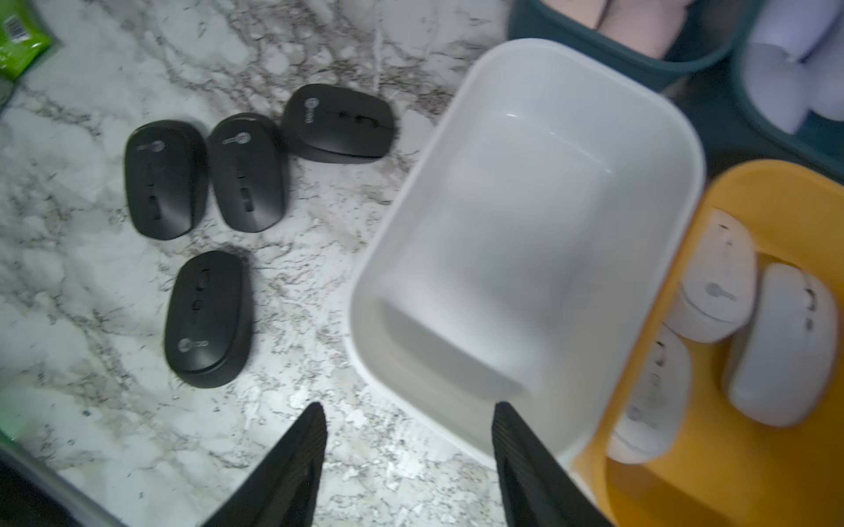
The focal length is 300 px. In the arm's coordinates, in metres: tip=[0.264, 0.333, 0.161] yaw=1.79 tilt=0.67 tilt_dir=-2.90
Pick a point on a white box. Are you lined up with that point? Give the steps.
White box: pixel (525, 237)
Going straight down, the gripper lands at: (416, 365)
Offset right in the image ~ 0.093 m
Offset up in the image ~ 0.097 m
Image right, in the arm's axes = (cos(yaw), sin(yaw)) = (cos(1.79), sin(1.79)) = (-0.217, 0.976)
Image up, in the arm's axes = (-sin(yaw), cos(yaw)) = (-0.976, -0.217)
Move = offset right * image right + offset up * image up = 0.093 * (-0.217, 0.976) + 0.097 * (-0.976, -0.217) = (-0.115, 0.070) m
Goal = tip + move = (0.264, 0.333) + (-0.115, 0.070) = (0.149, 0.403) m
Length of the move = sqrt((-0.115)**2 + 0.070**2) = 0.135 m
Lined up (within 0.02 m)? 0.135 >= 0.02, so no
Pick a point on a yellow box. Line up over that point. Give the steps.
Yellow box: pixel (753, 479)
Going straight down, the gripper lands at: (416, 365)
Offset right in the image ~ 0.251 m
Offset up in the image ~ -0.075 m
Image right, in the arm's axes = (cos(yaw), sin(yaw)) = (cos(1.79), sin(1.79)) = (-0.217, 0.976)
Image up, in the arm's axes = (-sin(yaw), cos(yaw)) = (-0.976, -0.217)
Move = offset right * image right + offset up * image up = 0.251 * (-0.217, 0.976) + (-0.075) * (-0.976, -0.217) = (0.019, 0.261) m
Goal = tip + move = (0.264, 0.333) + (0.019, 0.261) = (0.283, 0.594) m
Length of the move = sqrt(0.019**2 + 0.261**2) = 0.262 m
Already lined up (within 0.02 m)? 0.262 >= 0.02, so no
